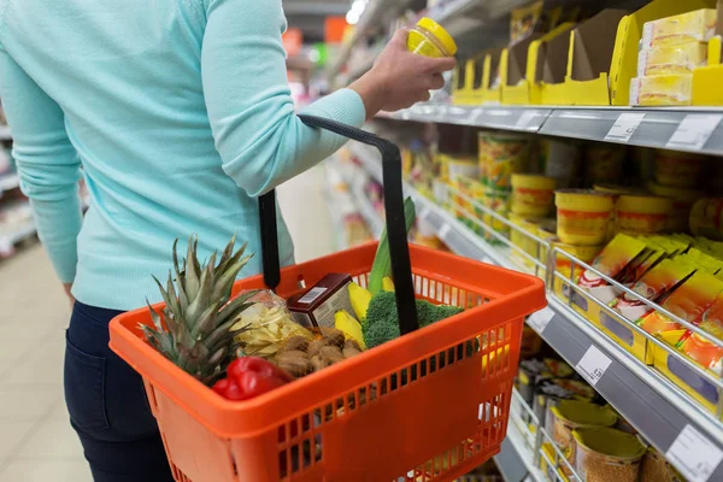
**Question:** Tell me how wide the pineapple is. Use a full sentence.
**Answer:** The pineapple is approximately 115mm in width.

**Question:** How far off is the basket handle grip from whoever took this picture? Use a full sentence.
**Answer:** In camera coordinates, the basket handle grip has a depth of 932mm.

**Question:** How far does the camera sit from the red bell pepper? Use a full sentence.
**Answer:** As far as I can tell, the red bell pepper is 898mm from the camera.

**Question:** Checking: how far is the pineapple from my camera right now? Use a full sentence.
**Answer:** From where the picture was taken, the pineapple is about 990mm away.

